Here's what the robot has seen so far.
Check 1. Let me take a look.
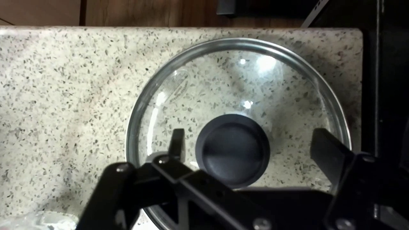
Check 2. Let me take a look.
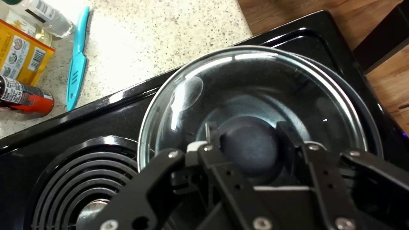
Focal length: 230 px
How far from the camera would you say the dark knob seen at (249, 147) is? 6.3 inches
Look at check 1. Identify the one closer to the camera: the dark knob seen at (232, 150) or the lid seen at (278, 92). The dark knob
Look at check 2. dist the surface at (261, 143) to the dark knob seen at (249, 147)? 0.3 inches
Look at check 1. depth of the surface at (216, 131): 6.4 inches
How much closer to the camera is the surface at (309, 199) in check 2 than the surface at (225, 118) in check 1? 3.1 inches
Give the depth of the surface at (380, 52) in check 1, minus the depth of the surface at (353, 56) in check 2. -4.5 inches
